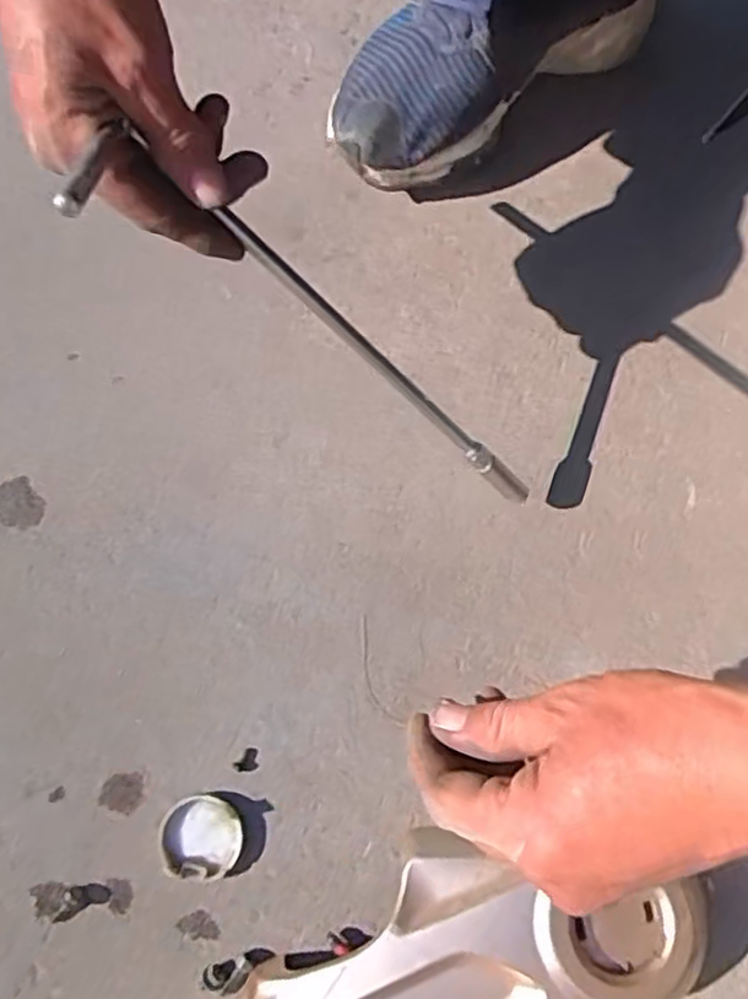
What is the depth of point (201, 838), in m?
0.452
